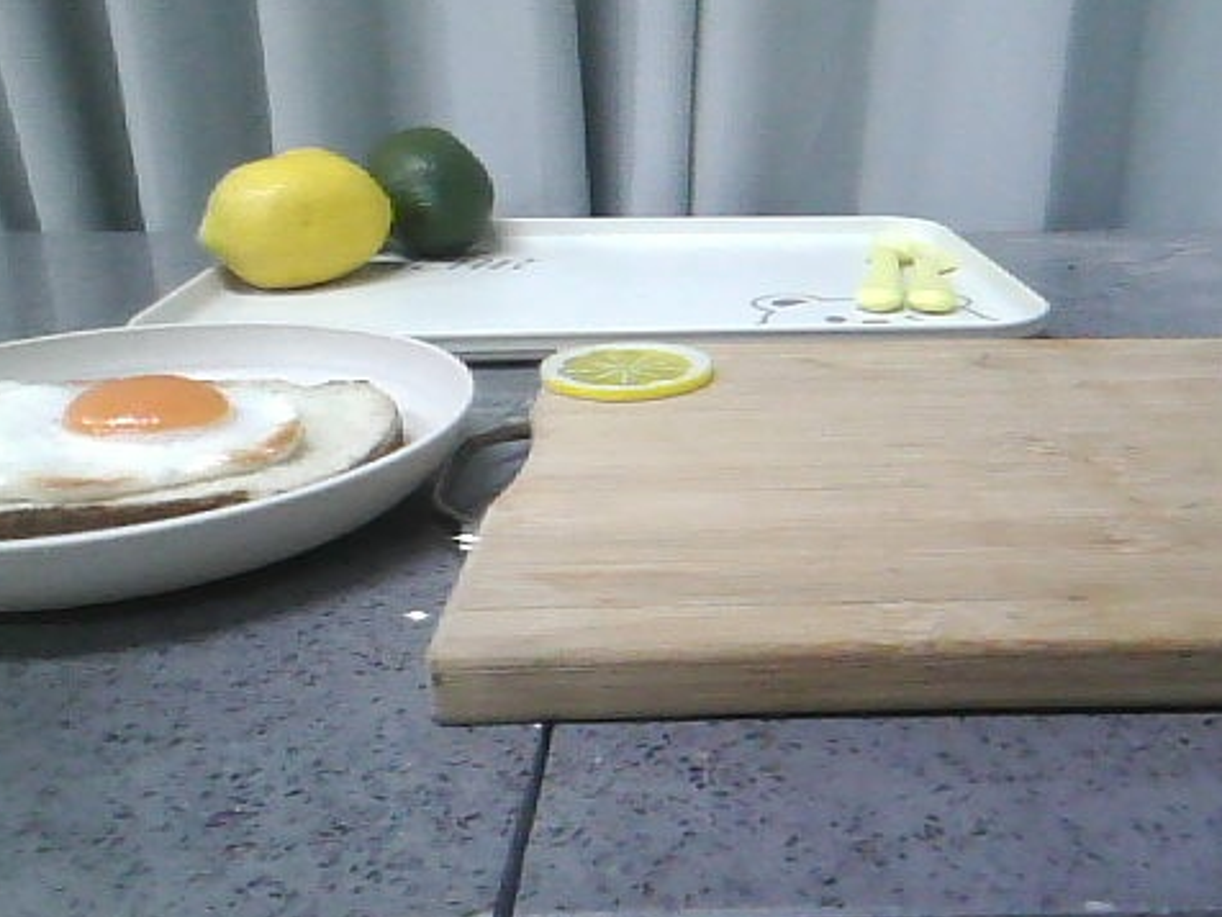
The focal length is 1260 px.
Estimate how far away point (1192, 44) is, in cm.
82.3
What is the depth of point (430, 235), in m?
0.657
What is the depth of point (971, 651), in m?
0.255
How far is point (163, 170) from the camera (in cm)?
77.9
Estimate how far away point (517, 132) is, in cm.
76.0
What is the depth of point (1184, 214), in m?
0.851
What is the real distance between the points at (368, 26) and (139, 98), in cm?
14.4
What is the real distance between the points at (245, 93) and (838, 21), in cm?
39.0
